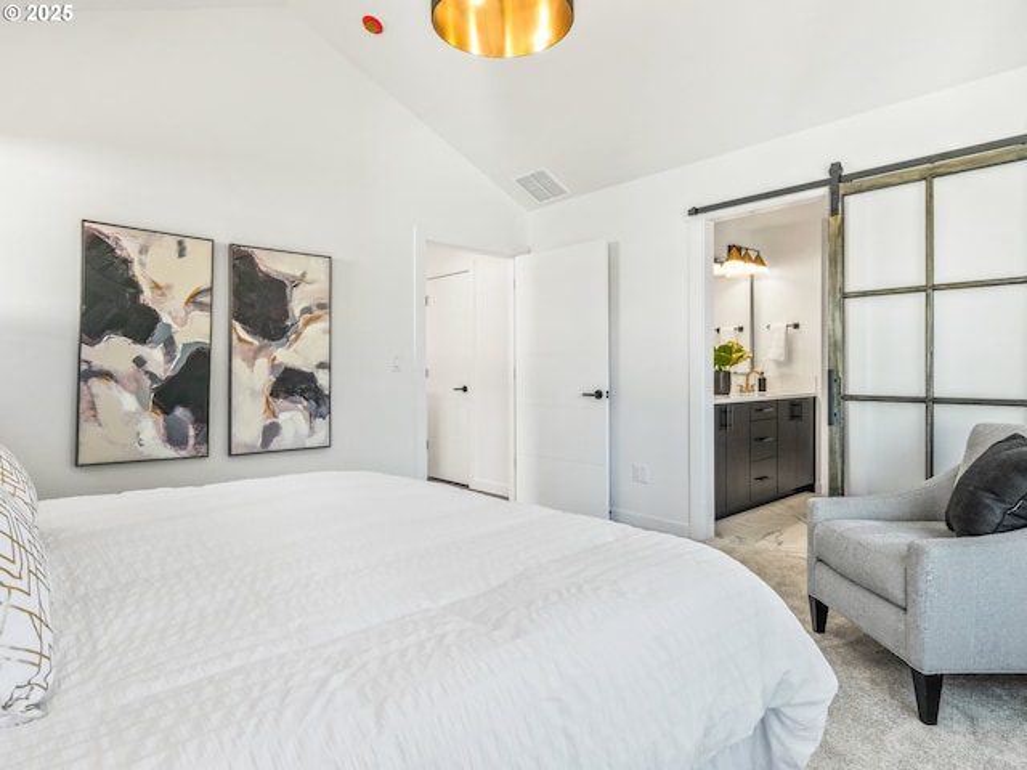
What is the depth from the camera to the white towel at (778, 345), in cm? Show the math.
Edges: (778, 323), (777, 362)
Physical size parallel to the image plane ~ 35.5 cm
Size in pixels = sqrt((778 - 777)**2 + (362 - 323)**2) = 39 px
Focal length ~ 590 px
Distance from the camera = focal length * physical size / size in pixels = 590 * 35.5 / 39 = 537.1 cm
